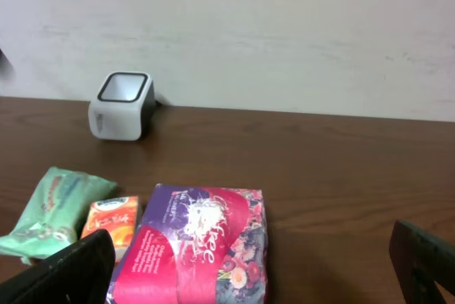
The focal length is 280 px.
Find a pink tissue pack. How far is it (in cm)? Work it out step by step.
Position in the image: (192, 261)
Endpoints: (131, 244), (267, 244)
Size in pixels = 267 - 131 = 136 px
True size ≈ 11.3 cm
Distance = focal length * true size / size in pixels = 280 * 11.3 / 136 = 23.3 cm
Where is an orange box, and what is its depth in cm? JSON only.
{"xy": [113, 214], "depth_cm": 28.7}
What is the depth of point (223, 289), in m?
0.20
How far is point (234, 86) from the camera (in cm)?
57.0
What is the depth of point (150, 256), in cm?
21.6
